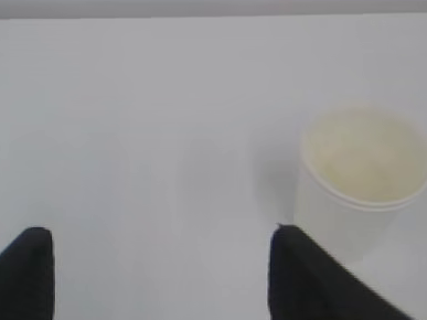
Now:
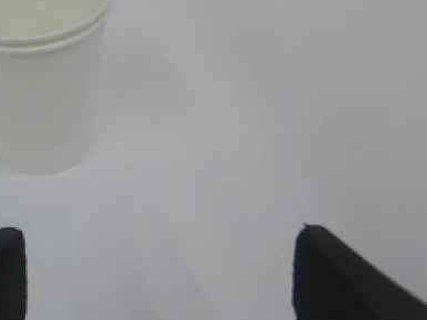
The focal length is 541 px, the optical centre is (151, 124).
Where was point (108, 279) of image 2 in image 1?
out of view
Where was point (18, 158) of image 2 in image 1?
hidden
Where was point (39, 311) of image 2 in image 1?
out of view
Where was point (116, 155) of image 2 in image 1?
[388, 271]
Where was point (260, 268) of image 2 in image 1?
out of view
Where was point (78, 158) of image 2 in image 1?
[358, 269]
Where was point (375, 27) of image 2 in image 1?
out of view
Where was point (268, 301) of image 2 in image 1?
out of view
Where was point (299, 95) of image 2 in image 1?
out of view
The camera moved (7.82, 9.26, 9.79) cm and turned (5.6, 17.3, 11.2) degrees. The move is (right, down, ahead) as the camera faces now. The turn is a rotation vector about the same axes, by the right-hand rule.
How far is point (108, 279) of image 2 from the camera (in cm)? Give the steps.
In image 1: out of view, so can't triangulate
Depth ≈ 21.9 cm
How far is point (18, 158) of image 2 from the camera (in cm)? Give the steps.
In image 1: hidden, so can't triangulate
Depth ≈ 25.4 cm
